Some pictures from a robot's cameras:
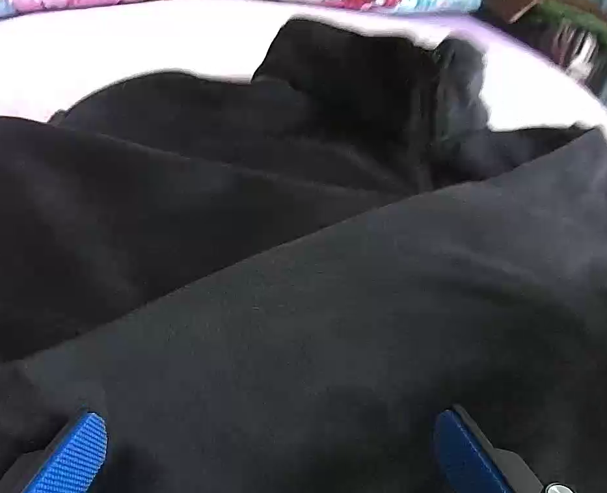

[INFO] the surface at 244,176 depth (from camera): 20.2 cm.
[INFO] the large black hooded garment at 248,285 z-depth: 15.2 cm.
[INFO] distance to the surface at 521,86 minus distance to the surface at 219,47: 13.3 cm.
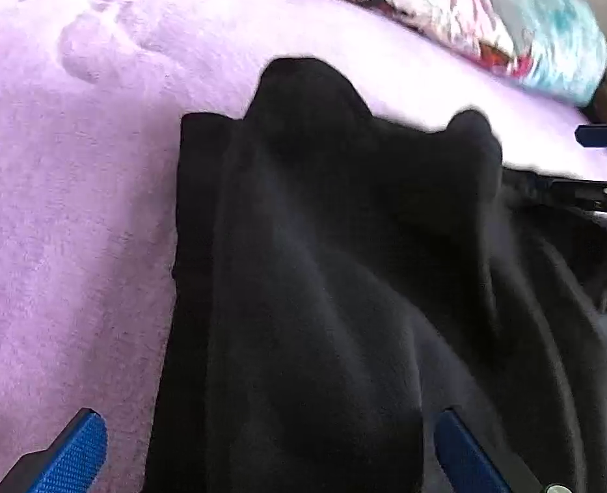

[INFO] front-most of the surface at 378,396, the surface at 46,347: The surface at 378,396.
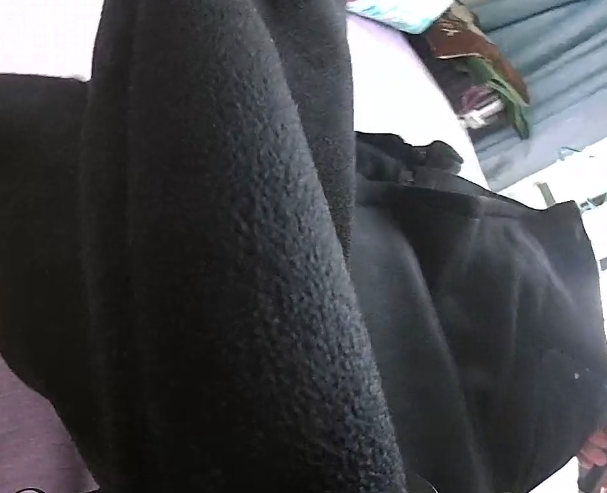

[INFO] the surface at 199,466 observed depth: 5.6 cm.
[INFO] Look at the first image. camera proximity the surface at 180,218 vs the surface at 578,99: The surface at 180,218.
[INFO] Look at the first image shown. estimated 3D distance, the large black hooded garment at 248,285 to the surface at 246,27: 43.8 cm.
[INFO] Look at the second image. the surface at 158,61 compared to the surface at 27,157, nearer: The surface at 27,157.
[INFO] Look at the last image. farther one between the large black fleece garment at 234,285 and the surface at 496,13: The surface at 496,13.
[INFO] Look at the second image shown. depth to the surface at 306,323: 12.0 cm.
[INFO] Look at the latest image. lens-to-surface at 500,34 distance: 114.3 cm.
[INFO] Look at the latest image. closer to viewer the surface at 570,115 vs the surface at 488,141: The surface at 570,115.
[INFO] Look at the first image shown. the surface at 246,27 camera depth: 46.7 cm.
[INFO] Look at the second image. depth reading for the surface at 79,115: 23.8 cm.
